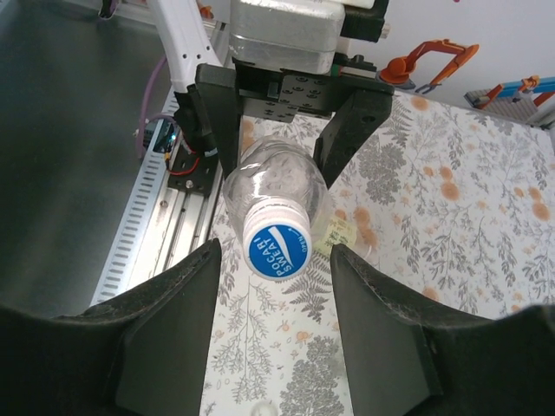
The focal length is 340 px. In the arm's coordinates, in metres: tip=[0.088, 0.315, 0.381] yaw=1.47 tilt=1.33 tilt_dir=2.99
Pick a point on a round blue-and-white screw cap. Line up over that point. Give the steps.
Round blue-and-white screw cap: pixel (277, 245)
Spot straight below the gripper: (275, 250)
Error right in the picture ~ -0.001 m
Error up in the picture ~ -0.002 m
Picture right, in the arm's axes = (cos(yaw), sin(yaw)) = (cos(1.47), sin(1.47)) = (0.101, 0.995)
Picture up, in the arm's axes = (-sin(yaw), cos(yaw)) = (-0.995, 0.101)
Move = error right * picture right + error up * picture up = -0.001 * (0.101, 0.995) + (-0.002) * (-0.995, 0.101) = (0.002, -0.001) m
Target = tip + move = (0.088, 0.315) + (0.002, -0.001) = (0.090, 0.314) m
Distance to move = sqrt(0.002**2 + (-0.001)**2) = 0.002 m
Lined up before moving (within 0.02 m)? 0.002 < 0.02, so yes
